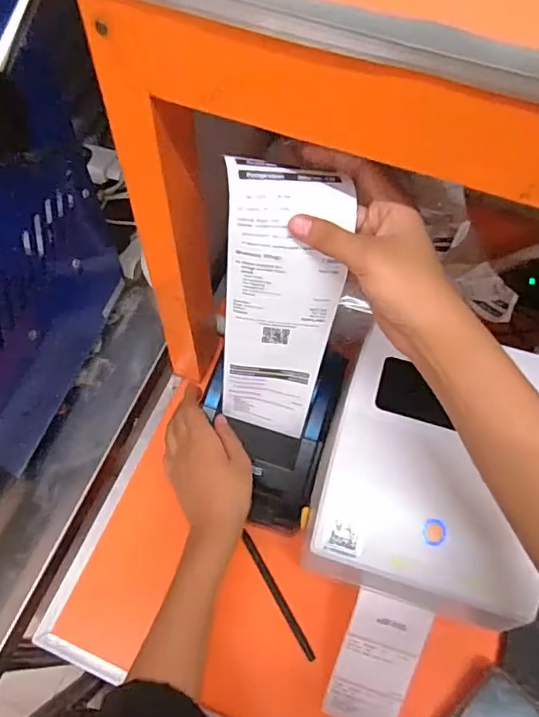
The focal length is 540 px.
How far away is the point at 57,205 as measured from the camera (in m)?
0.465

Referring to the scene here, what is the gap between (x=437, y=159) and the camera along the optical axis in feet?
0.993

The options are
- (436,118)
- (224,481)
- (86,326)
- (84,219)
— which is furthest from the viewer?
(86,326)

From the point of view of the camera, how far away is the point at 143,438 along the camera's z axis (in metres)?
0.594

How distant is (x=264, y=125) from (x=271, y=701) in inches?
18.75

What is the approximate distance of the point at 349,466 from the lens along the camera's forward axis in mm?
414

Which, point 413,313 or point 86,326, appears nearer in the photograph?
point 413,313

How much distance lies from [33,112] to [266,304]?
8.84 inches

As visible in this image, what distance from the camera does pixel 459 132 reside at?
29.7 centimetres

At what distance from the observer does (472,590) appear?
39.2 centimetres

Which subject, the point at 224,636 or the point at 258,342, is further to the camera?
the point at 224,636

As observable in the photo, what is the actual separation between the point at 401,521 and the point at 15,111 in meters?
0.407

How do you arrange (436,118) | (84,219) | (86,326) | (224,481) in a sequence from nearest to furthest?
(436,118) → (224,481) → (84,219) → (86,326)

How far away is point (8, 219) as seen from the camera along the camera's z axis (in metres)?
0.412

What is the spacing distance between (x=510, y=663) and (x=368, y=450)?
0.859ft

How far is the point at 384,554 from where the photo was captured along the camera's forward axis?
0.401 meters

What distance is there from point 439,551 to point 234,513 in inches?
6.46

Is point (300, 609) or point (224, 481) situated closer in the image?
point (224, 481)

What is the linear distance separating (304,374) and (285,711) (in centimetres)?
30.5

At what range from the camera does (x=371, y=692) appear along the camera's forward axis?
0.459m

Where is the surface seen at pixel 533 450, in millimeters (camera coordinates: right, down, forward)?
(136, 48, 280)

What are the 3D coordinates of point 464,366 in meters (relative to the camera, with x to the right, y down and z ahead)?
(0.107, 0.004, 0.300)

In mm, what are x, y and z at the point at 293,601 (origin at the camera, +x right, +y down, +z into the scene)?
(23, 234, 518)
